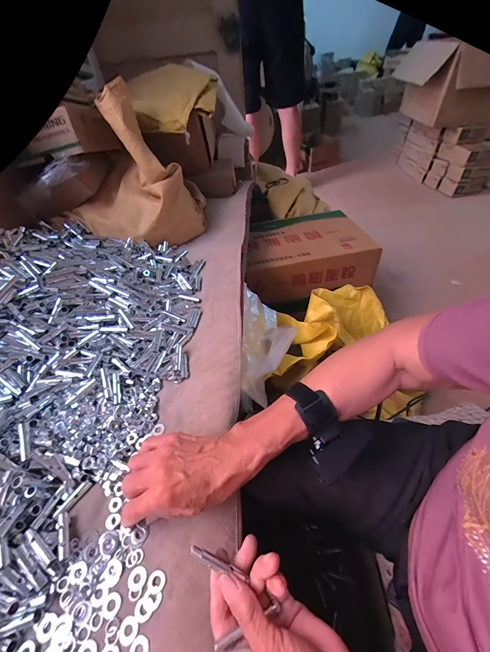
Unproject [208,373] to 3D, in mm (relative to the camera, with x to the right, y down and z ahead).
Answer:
(-55, 72, 412)

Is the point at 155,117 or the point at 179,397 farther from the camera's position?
the point at 155,117

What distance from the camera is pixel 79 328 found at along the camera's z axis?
1.431 feet

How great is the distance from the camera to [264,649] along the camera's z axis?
0.641 ft

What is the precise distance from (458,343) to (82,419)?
425mm

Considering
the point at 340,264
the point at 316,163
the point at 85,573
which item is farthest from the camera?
the point at 316,163

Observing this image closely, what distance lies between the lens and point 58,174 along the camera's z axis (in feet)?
1.776

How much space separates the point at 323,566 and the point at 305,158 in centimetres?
237.2

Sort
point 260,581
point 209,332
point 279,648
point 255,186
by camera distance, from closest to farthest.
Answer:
point 279,648
point 260,581
point 209,332
point 255,186

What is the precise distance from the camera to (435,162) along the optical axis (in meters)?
2.083

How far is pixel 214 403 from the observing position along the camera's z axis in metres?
0.371

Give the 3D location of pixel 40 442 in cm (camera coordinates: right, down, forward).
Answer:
(-24.1, 13.8, 32.3)

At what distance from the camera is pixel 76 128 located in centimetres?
53.3

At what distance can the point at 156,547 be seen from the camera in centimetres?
27.6

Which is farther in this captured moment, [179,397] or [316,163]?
[316,163]

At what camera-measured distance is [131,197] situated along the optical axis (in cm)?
62.2

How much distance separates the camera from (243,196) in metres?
0.799

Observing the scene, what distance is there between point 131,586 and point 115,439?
14.9 centimetres

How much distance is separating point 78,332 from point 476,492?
0.519m

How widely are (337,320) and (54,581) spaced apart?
603 mm

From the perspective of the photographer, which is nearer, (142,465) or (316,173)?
(142,465)

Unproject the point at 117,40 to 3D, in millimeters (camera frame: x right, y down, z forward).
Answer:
(-486, -1094, 1042)

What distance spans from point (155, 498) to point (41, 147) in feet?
2.271
